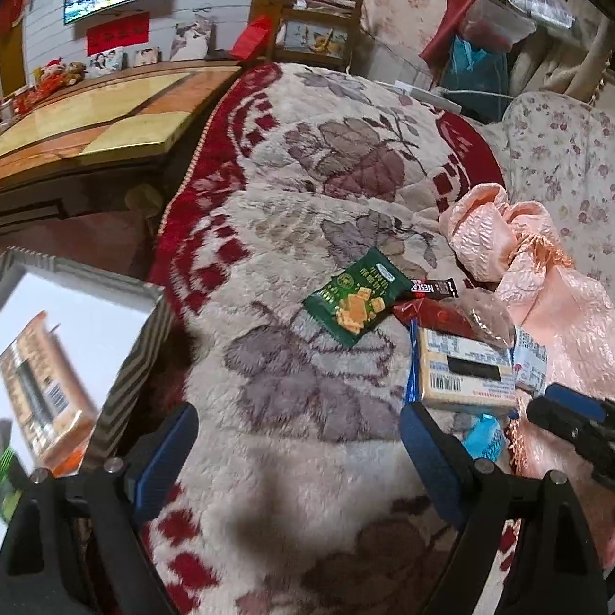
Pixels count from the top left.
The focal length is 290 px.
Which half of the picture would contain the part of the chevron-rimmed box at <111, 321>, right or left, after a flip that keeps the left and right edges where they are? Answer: left
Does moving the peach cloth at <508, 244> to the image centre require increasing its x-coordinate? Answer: no
